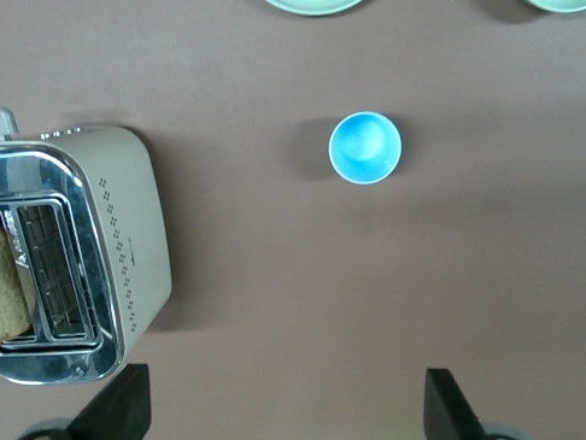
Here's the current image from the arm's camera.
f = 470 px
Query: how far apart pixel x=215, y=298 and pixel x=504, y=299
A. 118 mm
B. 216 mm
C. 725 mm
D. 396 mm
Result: D
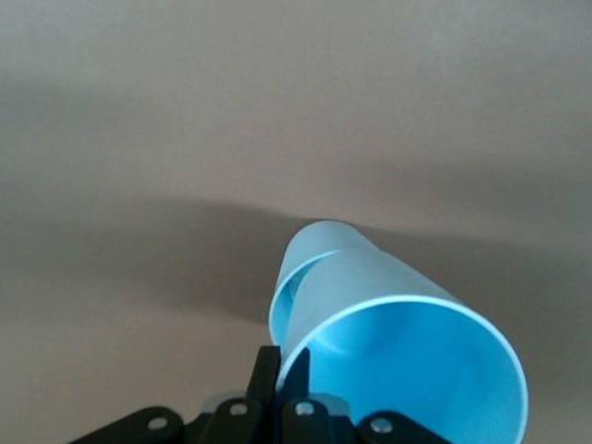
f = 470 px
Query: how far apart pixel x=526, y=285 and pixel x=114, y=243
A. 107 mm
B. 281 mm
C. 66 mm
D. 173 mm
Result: B
